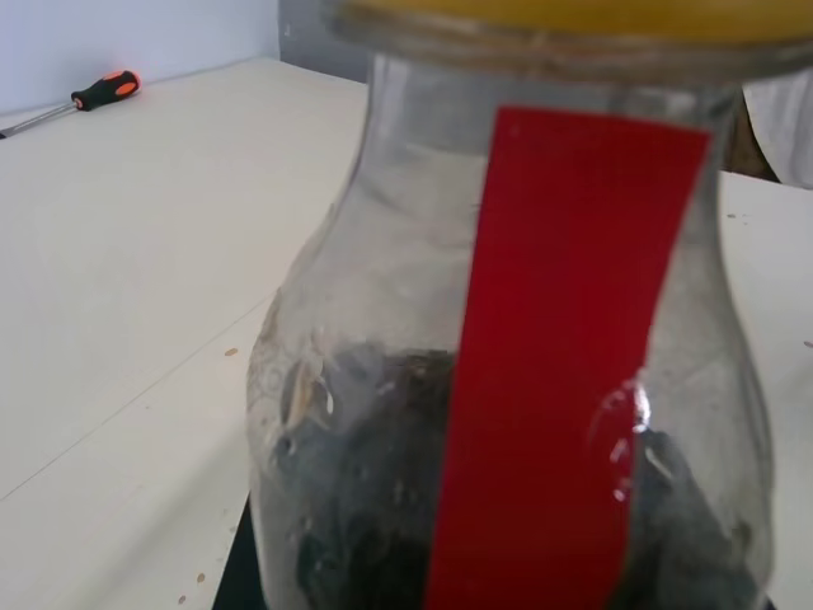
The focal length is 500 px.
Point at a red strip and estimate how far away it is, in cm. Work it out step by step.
Pixel: (559, 356)
Edge pixels: (460, 352), (636, 382)
Span in pixels = sqrt((636 - 460)^2 + (382 - 352)^2) = 179 px
True span: about 2.8 cm
Depth = focal length * true span / span in pixels = 500 * 2.8 / 179 = 7.8 cm
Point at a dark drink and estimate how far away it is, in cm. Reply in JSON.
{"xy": [380, 533], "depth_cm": 8.6}
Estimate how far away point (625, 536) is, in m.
0.083
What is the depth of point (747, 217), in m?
0.486
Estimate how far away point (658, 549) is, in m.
0.098
